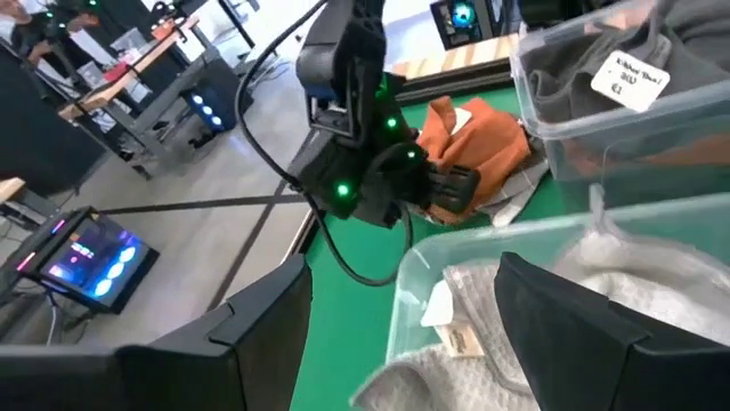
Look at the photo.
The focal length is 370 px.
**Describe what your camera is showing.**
My gripper's dark fingers are over a clear bin of pale cloths, while a black robot arm with green lights is by an orange cloth on a green table, with computers and desks in the background.

**Is it the case that the spot @ <479, 130> lies farther from the camera than the point at <617, 232>? (yes/no)**
yes

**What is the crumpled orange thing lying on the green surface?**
A piece of cloth

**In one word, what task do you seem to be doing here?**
Sorting

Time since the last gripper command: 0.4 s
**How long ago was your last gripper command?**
0.4 seconds ago

